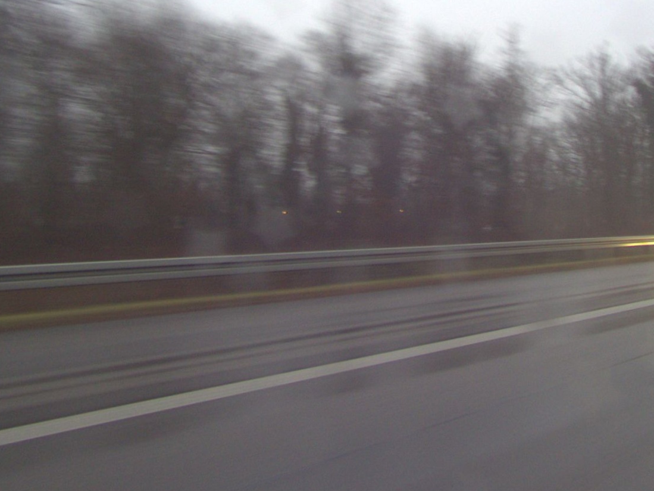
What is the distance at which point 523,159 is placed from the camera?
42.5 metres

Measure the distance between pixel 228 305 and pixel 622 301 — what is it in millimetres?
6457

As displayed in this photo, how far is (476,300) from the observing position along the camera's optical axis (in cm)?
970

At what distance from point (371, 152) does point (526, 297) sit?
29.2 metres

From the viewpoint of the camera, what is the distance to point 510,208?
44447 millimetres

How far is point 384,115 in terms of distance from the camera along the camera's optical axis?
3478 centimetres

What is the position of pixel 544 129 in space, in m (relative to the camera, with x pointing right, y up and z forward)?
(19.72, 10.09, 51.55)

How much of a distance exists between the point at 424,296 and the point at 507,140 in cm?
3680

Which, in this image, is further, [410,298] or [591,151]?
[591,151]

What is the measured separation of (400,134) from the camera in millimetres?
35012

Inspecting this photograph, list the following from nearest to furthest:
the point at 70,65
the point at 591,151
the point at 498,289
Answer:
the point at 498,289 < the point at 70,65 < the point at 591,151

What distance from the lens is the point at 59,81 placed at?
26116 millimetres

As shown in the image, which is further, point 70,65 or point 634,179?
point 634,179

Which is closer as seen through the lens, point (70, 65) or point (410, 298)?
point (410, 298)

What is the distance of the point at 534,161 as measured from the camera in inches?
1725

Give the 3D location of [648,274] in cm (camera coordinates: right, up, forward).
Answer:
(760, -67, 1341)

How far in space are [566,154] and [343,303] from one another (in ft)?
164

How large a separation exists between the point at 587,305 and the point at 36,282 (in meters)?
8.01

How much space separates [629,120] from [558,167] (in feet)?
24.7

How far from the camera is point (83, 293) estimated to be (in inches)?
524

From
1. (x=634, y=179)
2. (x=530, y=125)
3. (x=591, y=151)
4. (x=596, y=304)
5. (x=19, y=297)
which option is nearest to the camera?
(x=596, y=304)

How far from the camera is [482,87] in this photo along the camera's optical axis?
28855 mm

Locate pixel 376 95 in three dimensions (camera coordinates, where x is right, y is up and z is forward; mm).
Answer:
(3032, 8682, 34950)
